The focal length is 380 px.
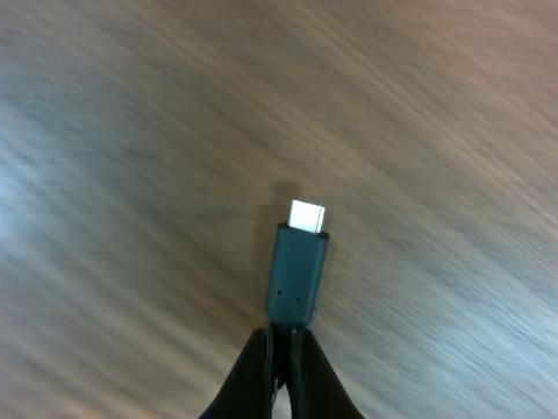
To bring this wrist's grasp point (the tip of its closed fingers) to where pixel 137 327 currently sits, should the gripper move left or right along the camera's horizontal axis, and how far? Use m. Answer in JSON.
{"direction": "left", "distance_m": 0.037}

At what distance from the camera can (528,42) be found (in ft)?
0.290

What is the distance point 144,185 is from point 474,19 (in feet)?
0.288

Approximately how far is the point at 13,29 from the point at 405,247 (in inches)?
4.17

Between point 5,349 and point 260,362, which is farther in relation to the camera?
point 5,349

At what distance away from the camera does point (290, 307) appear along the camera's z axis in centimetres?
9.1

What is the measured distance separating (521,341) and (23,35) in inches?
5.74

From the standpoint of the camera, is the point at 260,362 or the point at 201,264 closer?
the point at 260,362

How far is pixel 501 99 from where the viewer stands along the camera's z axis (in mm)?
90

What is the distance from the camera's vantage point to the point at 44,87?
8.8cm

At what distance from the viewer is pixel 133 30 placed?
8.6 centimetres

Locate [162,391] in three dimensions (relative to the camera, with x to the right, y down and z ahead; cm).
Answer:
(-3.1, 4.9, 10.1)

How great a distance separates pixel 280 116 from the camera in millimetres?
90

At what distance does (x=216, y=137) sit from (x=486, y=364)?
0.094 m

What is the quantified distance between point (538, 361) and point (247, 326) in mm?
81

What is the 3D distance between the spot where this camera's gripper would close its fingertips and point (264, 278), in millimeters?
18

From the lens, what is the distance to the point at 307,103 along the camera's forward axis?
89 mm

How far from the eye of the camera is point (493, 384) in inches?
4.04

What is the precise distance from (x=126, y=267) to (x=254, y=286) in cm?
3.2

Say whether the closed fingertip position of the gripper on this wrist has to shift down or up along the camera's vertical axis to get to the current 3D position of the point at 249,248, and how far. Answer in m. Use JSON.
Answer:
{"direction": "up", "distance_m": 0.025}

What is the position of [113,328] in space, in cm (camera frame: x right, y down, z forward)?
(-4.3, 3.1, 9.8)

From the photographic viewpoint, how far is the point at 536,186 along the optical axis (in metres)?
0.094

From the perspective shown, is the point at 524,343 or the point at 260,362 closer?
the point at 260,362

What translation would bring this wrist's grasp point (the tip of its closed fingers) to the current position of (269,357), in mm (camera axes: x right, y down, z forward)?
(-3, -4, -17)

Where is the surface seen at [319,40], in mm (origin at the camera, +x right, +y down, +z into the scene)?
(9, -39, 87)
